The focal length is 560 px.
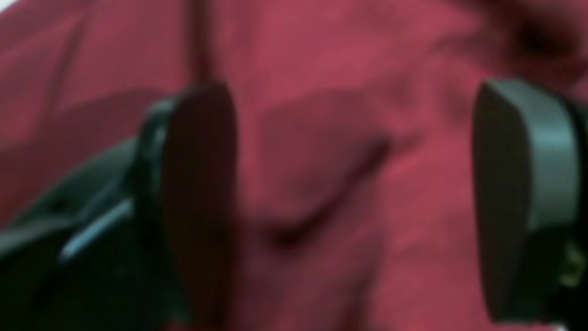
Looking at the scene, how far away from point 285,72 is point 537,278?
0.111 meters

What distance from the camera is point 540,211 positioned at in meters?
0.076

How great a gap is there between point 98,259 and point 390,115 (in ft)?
0.387

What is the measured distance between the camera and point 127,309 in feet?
0.288

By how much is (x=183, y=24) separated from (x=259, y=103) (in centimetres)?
3.0

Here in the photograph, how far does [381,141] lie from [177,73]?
6.4 centimetres

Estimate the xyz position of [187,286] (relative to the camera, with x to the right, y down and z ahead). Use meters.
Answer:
(-0.017, 0.020, 0.095)

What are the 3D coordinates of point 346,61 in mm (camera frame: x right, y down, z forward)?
(17, -33, 179)

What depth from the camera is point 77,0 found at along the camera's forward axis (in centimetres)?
15.1

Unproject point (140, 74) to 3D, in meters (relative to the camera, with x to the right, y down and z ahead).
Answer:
(-0.040, -0.024, 0.156)

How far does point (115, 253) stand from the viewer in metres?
0.083

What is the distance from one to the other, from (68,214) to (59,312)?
0.044ft

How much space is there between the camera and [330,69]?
6.97 inches

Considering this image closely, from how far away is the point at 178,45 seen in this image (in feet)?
0.524

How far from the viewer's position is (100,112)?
15.2 centimetres

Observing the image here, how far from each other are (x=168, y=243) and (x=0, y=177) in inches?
2.94

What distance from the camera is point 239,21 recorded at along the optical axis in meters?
0.166

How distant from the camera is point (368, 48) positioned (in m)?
0.181
